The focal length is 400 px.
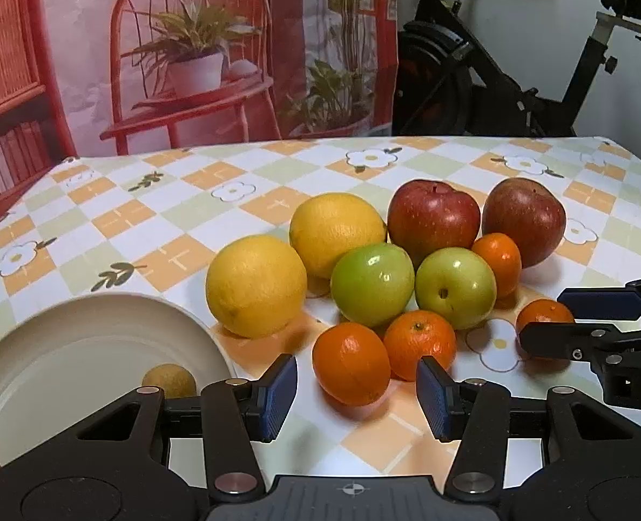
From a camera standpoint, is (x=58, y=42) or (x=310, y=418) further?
(x=58, y=42)

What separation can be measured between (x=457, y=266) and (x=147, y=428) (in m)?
0.177

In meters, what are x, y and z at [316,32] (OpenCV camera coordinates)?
(-0.023, -0.626, 0.987)

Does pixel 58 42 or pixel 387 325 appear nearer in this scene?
pixel 387 325

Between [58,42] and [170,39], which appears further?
[170,39]

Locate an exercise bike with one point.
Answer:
[492, 69]

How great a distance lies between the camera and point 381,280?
0.708ft

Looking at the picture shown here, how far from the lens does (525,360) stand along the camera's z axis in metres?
0.206

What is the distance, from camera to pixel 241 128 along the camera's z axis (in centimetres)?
97.4

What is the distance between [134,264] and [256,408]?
0.246 meters

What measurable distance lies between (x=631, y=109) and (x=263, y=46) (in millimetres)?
1203

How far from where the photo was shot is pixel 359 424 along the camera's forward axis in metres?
0.186

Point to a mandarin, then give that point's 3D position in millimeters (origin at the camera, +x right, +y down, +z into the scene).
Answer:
(350, 363), at (14, 48, 184)

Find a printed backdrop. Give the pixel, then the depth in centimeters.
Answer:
(174, 39), 74.0 centimeters

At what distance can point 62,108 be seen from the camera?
635 millimetres

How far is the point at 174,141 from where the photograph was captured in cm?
86.3

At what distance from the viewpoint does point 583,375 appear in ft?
0.628

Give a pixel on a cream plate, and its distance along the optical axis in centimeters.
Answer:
(66,363), 21.1 centimeters

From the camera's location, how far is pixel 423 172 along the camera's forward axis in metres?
0.405

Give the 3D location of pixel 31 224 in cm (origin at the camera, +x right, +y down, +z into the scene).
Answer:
(-33.3, -4.3, 37.5)

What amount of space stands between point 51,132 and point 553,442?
863mm
